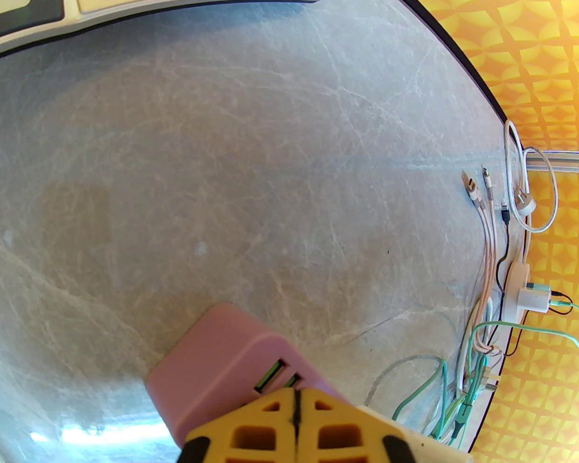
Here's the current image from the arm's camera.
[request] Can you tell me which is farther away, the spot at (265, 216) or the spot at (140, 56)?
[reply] The spot at (265, 216).
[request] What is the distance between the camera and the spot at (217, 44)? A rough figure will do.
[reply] 101 millimetres.
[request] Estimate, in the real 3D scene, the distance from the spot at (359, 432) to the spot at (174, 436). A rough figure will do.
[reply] 51 millimetres.
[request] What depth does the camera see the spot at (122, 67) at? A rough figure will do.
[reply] 81 millimetres.
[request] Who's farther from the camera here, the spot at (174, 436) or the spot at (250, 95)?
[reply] The spot at (250, 95).
